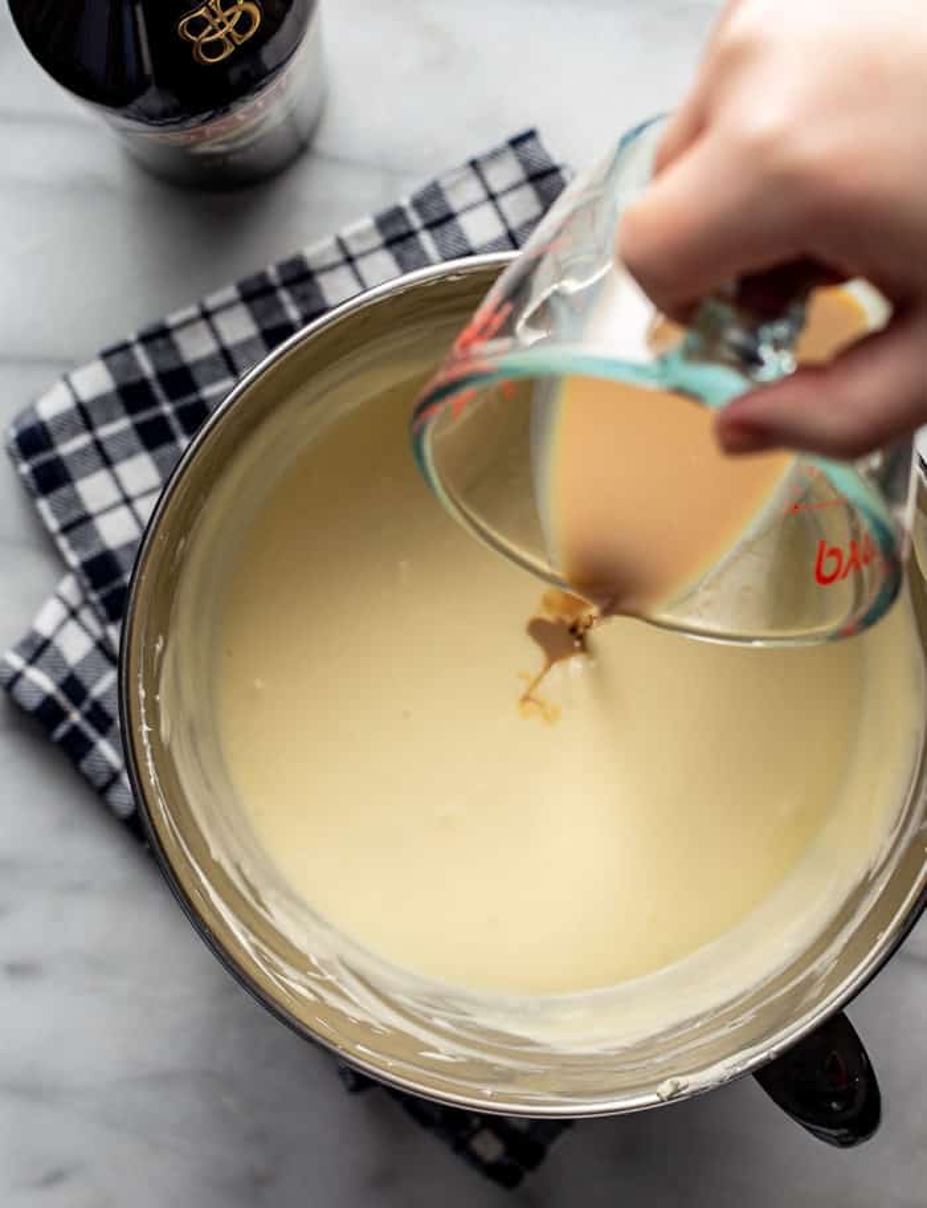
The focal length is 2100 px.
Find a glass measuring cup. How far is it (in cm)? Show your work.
Location: (666, 502)
Edges: (487, 296), (849, 633)
Size in pixels = √((849 - 487)² + (633 - 296)²) = 495 px
True size ≈ 9.5 cm
Depth = focal length · true size / size in pixels = 2100 · 9.5 / 495 = 40.3 cm
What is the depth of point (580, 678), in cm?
46.9
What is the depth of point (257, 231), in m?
0.482
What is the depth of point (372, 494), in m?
0.468
